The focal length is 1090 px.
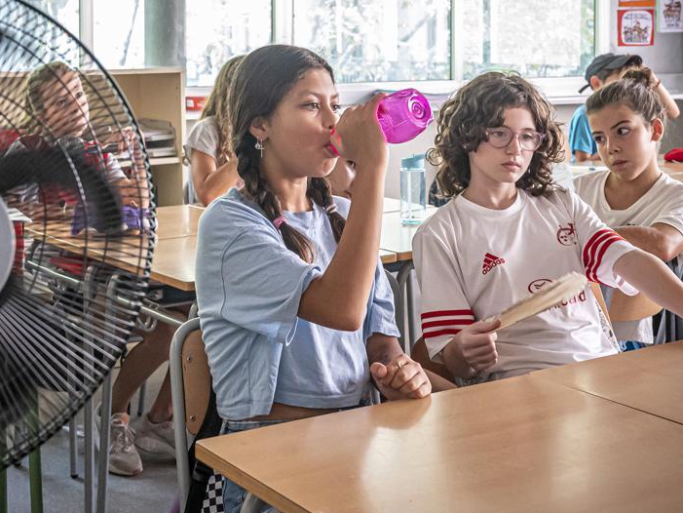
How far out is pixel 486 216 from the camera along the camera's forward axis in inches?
84.1

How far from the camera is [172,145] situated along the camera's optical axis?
440 centimetres

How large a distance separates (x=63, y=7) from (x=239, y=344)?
414 cm

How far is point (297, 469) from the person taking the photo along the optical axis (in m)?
1.22

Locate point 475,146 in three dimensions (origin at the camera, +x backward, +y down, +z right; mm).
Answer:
(-2185, -218, 266)

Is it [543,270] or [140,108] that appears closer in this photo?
[543,270]

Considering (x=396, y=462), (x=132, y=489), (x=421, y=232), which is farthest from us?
(x=132, y=489)

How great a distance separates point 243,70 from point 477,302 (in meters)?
0.64

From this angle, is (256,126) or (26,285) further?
(256,126)

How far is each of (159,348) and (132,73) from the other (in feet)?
5.46

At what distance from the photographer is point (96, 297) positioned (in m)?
0.95

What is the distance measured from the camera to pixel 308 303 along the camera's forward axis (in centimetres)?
157

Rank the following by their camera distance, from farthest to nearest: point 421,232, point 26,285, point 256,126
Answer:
point 421,232, point 256,126, point 26,285

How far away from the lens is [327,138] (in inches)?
68.8

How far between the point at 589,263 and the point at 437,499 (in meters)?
1.06

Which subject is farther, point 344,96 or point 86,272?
point 344,96

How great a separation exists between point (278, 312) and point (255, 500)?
40 cm

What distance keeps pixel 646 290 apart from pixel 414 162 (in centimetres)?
169

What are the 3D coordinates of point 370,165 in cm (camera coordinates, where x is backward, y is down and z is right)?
(-158, -13, 4)

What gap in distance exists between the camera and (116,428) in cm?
304

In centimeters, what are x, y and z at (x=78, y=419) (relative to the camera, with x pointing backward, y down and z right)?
(-329, 50, -81)

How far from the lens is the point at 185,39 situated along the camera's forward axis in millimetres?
5511

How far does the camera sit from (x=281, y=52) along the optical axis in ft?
5.82
